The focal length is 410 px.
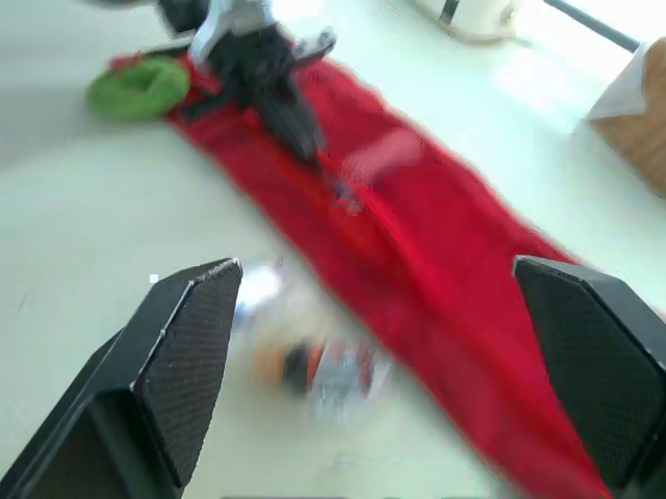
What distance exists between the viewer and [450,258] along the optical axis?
11.12 inches

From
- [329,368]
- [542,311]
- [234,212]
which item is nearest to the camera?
[542,311]

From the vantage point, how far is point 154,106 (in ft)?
1.065

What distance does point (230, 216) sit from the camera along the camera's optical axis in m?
0.283

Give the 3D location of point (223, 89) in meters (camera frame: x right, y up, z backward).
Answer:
(-0.082, 0.115, -0.297)

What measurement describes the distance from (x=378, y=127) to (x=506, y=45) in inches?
13.94

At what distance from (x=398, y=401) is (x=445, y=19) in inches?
21.40

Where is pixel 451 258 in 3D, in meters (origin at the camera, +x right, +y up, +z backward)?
(0.082, -0.009, -0.283)

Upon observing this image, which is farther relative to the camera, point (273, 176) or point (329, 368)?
point (273, 176)

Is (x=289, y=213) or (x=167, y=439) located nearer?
(x=167, y=439)

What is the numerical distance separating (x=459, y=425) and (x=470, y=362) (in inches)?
1.44

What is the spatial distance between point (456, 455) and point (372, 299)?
0.323 feet

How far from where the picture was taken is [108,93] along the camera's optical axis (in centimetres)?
32.1

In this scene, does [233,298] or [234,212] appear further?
[234,212]

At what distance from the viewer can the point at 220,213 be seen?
11.11 inches

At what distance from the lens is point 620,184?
41.8 centimetres

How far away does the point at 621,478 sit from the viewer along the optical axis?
0.215 feet

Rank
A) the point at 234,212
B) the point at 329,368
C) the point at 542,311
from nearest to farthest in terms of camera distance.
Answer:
the point at 542,311
the point at 329,368
the point at 234,212

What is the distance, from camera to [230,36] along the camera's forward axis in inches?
11.12

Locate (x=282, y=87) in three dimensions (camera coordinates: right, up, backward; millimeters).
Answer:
(-39, 117, -299)

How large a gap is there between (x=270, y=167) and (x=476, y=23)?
1.353 ft

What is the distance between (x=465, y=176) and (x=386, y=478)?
0.799 feet

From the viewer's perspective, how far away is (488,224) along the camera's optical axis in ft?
1.023
